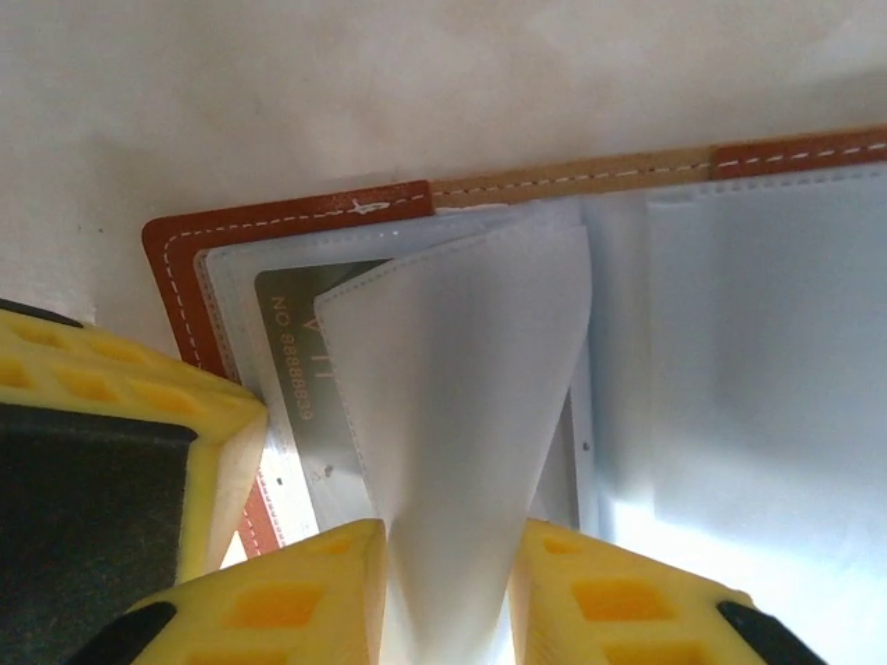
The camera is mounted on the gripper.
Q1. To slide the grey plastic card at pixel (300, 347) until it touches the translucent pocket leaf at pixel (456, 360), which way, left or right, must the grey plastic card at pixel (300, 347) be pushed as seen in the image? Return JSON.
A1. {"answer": "right"}

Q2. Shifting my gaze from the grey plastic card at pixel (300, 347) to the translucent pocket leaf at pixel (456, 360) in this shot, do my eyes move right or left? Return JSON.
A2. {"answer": "right"}

